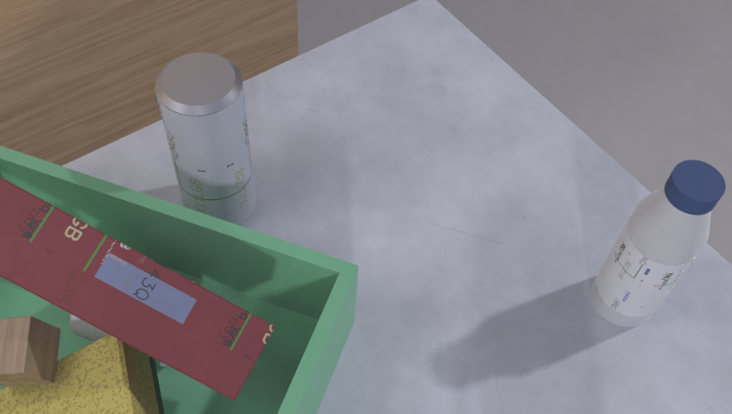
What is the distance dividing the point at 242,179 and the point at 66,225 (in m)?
0.14

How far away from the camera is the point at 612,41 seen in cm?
203.8

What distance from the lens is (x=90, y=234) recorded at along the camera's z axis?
0.43 metres

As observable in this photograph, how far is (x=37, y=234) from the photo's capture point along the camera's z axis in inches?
16.57

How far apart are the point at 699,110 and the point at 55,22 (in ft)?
5.14

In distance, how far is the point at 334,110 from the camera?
654mm

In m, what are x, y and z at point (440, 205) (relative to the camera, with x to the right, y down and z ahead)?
(0.057, -0.001, 0.604)

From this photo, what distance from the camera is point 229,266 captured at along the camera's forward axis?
524mm

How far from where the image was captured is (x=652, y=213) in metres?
0.47

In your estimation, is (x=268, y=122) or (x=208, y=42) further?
(x=208, y=42)

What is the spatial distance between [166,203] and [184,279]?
3.44 inches

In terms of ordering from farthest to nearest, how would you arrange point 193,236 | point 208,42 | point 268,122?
point 208,42, point 268,122, point 193,236

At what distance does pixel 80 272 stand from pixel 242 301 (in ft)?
0.47

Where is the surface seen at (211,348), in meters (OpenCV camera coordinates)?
(-0.083, 0.076, 0.427)

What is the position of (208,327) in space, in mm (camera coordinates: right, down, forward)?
(-85, 65, 429)

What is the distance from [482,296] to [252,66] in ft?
1.96

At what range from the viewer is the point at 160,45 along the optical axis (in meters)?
0.93

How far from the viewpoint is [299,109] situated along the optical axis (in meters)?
0.65

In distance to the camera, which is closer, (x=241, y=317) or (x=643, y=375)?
(x=241, y=317)

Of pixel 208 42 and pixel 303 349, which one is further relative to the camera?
pixel 208 42

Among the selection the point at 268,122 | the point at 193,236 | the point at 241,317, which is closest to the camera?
the point at 241,317

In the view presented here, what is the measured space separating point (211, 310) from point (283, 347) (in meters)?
0.11

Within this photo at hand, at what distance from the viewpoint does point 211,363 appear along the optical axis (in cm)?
42.6
